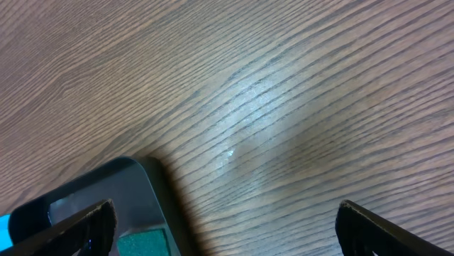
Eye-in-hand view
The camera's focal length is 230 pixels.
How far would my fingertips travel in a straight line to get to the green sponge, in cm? 19.4 centimetres
